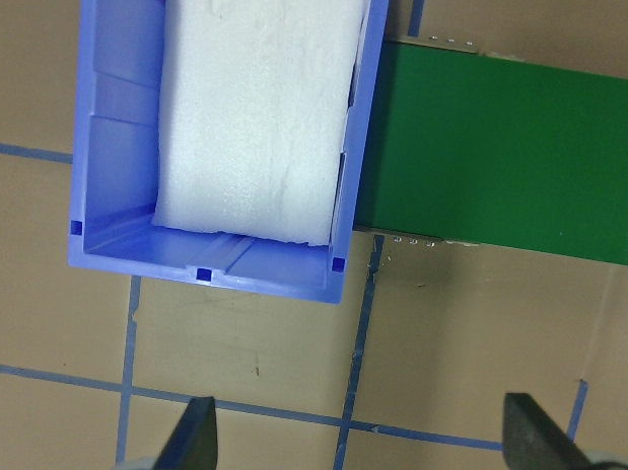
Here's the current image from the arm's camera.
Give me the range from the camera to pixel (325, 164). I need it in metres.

0.427 metres

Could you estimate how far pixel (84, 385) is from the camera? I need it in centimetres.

51.2 centimetres

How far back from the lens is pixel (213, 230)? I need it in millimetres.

439 millimetres

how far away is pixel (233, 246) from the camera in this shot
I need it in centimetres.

41.3 centimetres

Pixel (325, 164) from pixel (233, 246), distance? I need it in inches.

4.3 inches

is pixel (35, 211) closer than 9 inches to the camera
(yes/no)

no

